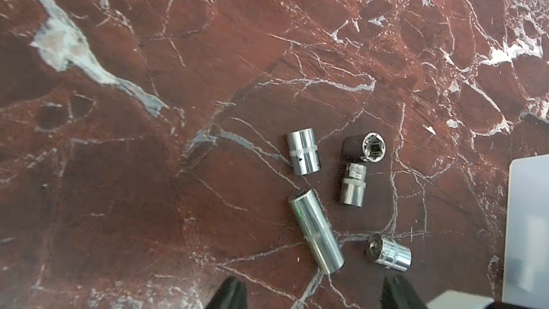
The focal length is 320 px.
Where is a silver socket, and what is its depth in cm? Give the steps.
Location: (303, 200)
Opposite edges: (299, 191), (335, 271)
Apparent size = √((335 − 299)² + (271 − 191)²) = 88 px
Physical size ≈ 5.0 cm
Depth = focal length × physical size ÷ apparent size = 320 × 5.0 ÷ 88 = 18.2 cm
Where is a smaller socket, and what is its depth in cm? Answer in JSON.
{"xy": [354, 181], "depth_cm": 20.9}
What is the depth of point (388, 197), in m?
0.236
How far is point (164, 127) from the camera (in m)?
0.175
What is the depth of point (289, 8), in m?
0.222
